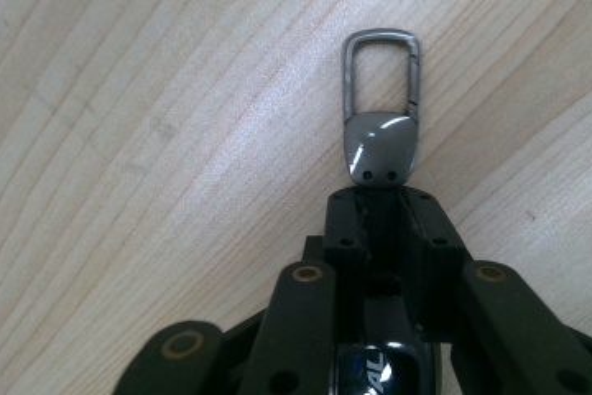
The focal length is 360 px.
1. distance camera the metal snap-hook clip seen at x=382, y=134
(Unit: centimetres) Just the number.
8.6
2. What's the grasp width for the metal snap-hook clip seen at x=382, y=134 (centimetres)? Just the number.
2.1
